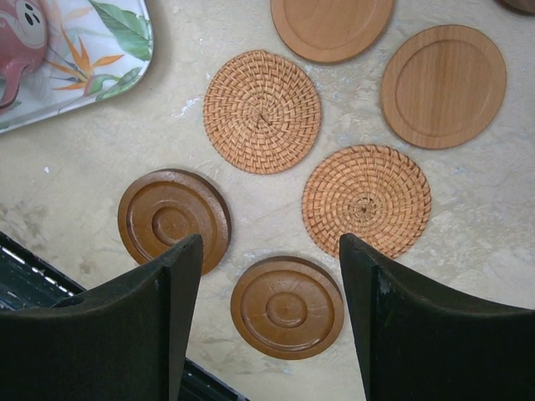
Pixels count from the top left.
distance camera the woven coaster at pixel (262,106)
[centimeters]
26.9 cm
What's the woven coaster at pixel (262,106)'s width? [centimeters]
9.8 cm
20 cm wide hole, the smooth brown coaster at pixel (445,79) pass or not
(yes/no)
Yes
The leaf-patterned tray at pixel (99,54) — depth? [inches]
10.9 in
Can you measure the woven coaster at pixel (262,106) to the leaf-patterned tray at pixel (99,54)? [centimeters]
14.9 cm
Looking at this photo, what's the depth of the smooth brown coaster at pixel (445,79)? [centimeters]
24.5 cm
